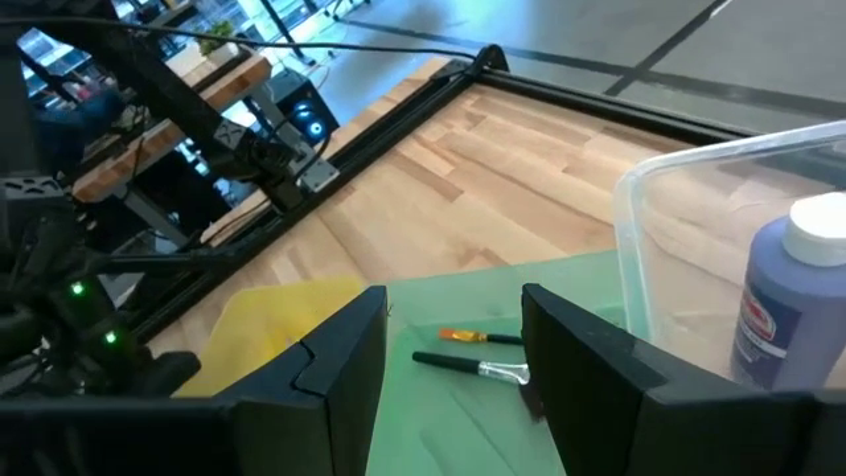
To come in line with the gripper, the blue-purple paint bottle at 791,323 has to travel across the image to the left.
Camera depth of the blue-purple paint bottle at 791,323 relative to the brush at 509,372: closer.
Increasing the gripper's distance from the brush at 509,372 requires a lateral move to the left.
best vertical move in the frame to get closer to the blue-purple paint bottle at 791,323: down
